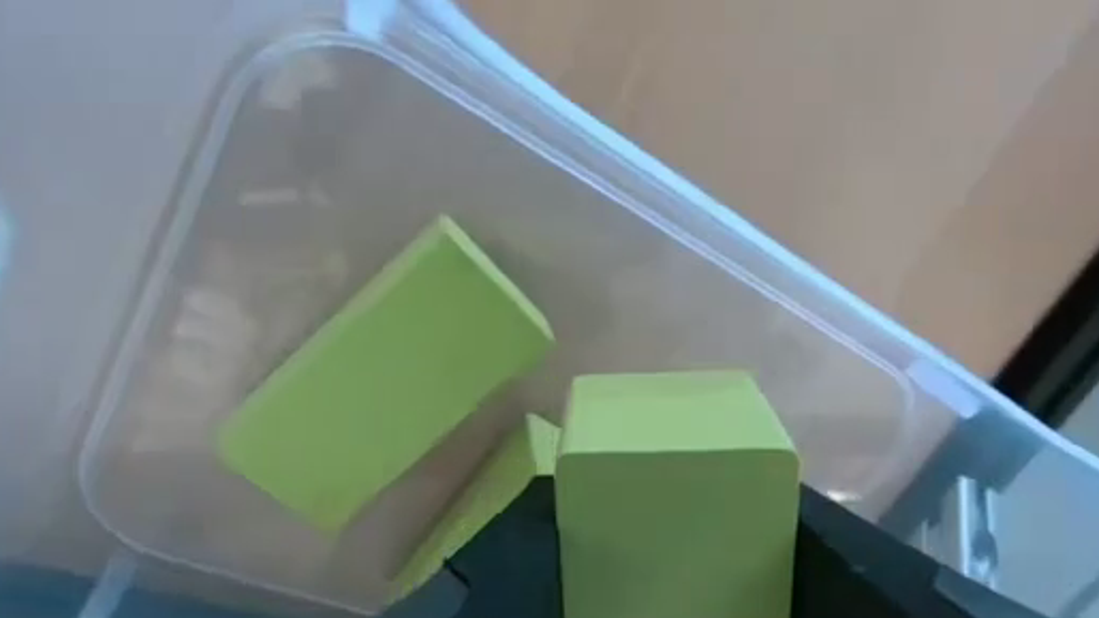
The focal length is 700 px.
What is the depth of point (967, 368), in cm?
19.6
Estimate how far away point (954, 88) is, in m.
0.155
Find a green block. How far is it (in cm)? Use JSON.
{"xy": [680, 469], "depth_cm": 8.3}
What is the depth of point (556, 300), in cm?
15.3
